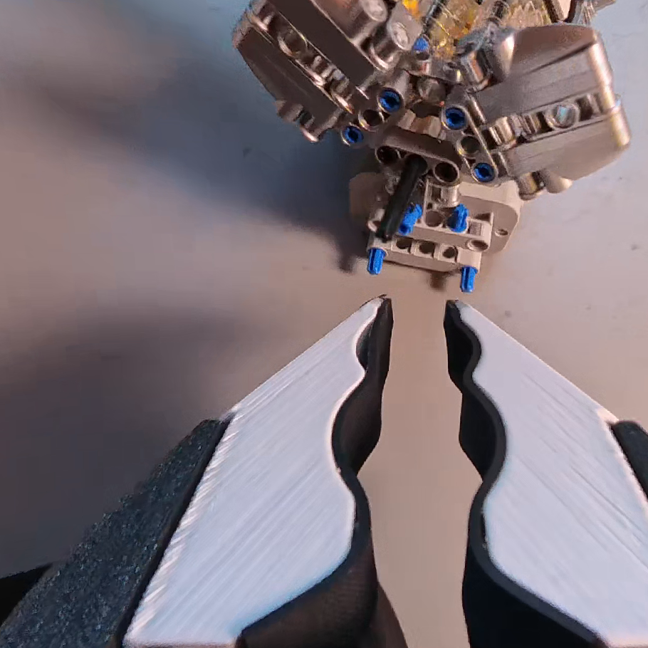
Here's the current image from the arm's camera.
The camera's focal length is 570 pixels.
Give me the range from the camera to the point at (x=65, y=53). Answer in cm. Leave out the unit. 25.0
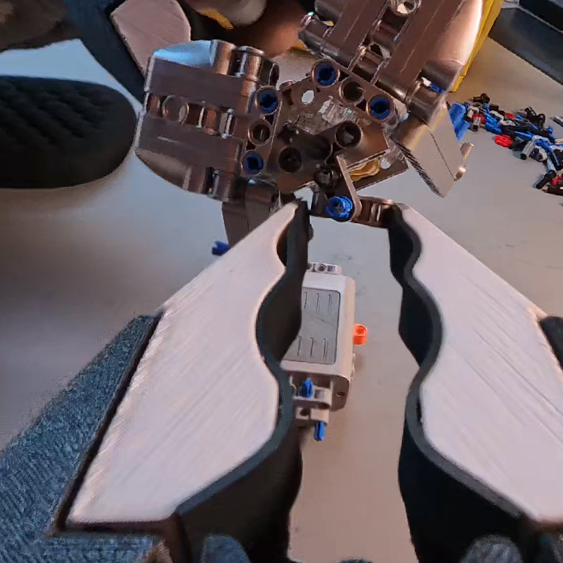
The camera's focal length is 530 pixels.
Give me the range from the camera to the point at (x=141, y=35). Answer in cm. Leave out the unit. 18.8
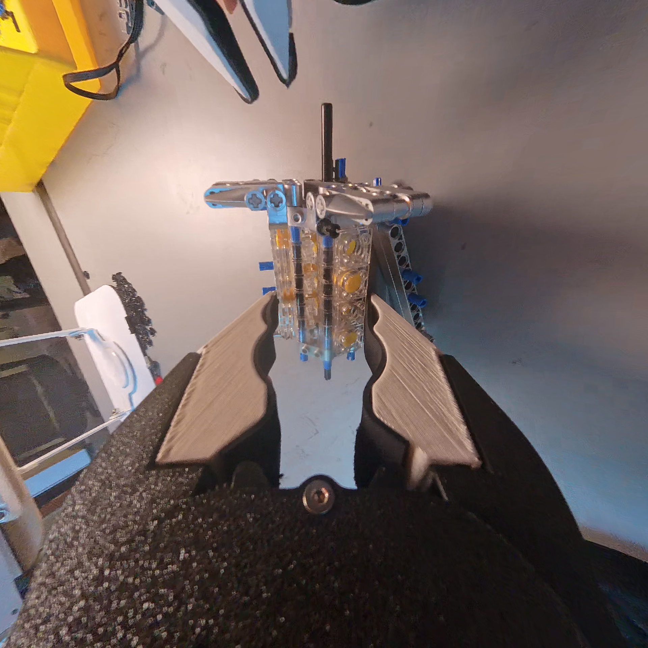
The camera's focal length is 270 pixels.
Give me the range from the camera to the point at (x=353, y=298). Answer in cm. Leave out the unit. 13.4
